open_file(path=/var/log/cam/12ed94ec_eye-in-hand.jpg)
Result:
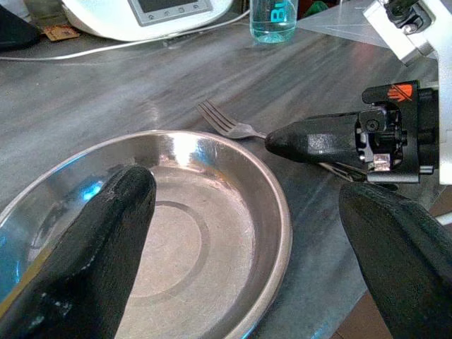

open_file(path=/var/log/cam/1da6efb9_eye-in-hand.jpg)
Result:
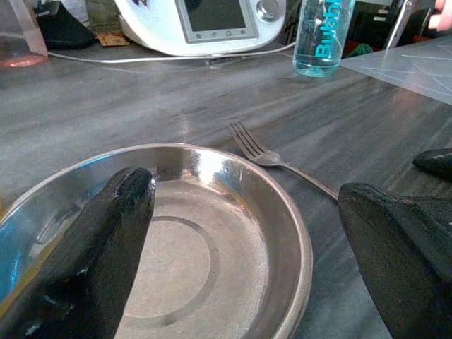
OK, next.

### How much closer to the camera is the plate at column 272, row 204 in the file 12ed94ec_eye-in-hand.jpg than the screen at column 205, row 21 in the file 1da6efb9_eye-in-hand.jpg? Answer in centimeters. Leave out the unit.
28.1

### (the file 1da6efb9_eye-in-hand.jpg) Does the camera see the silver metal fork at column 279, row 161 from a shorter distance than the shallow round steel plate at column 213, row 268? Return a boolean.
false

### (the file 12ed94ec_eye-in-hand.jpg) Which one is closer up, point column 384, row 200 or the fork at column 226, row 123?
point column 384, row 200

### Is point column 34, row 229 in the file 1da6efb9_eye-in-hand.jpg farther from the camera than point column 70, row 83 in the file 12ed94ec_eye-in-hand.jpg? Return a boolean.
false

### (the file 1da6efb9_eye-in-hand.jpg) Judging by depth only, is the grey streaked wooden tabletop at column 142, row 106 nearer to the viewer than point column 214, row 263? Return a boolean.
false

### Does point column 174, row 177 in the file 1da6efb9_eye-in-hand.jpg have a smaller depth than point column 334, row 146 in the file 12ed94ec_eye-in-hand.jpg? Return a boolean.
false

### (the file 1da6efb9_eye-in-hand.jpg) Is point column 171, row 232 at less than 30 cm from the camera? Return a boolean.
true

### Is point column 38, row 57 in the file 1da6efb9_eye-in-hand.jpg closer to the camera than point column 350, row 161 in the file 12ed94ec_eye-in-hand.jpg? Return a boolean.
false

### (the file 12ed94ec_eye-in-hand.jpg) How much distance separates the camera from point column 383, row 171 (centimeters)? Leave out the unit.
16.7

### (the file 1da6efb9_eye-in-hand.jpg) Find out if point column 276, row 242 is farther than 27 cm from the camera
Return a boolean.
false

